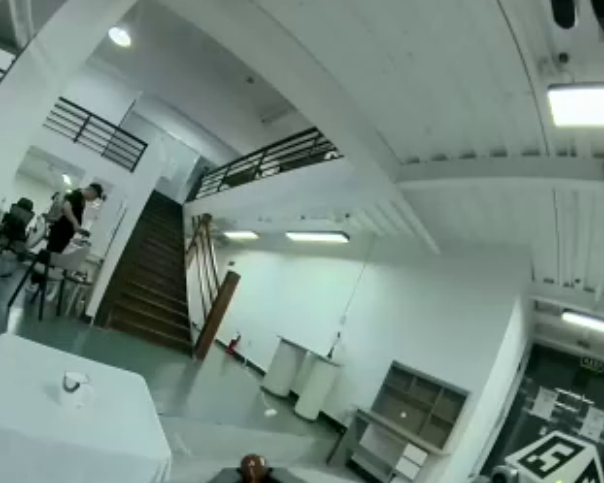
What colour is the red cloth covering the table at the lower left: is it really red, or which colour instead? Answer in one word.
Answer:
White
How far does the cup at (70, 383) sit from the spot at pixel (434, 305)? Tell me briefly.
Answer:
Estimated: 3.40 metres.
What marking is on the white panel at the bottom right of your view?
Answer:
It has a bold black-and-white square pattern, like a fiducial marker.
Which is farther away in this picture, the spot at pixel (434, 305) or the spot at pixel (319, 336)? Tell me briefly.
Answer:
Probably the spot at pixel (319, 336).
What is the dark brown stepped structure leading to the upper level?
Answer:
A staircase.
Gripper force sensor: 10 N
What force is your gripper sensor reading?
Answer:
10 N
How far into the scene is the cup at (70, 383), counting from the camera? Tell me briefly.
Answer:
0.60 metres.
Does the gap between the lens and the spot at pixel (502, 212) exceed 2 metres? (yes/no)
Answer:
yes
